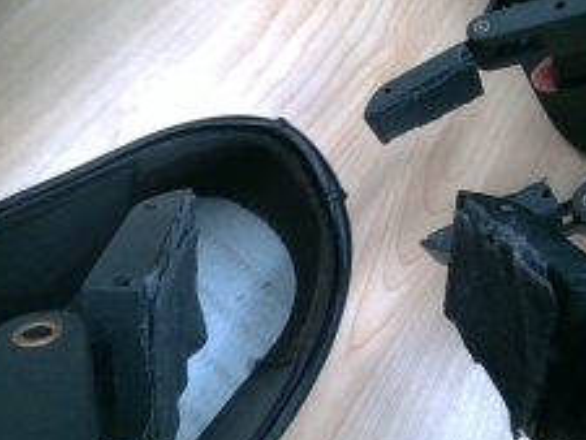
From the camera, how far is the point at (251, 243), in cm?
23.1 cm.
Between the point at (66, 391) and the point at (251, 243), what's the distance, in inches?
6.7 in.
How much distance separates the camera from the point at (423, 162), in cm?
27.1 cm.
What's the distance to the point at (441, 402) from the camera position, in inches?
9.0 in.
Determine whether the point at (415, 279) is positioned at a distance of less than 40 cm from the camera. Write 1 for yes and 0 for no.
1
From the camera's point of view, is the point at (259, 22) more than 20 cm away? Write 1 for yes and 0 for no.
1
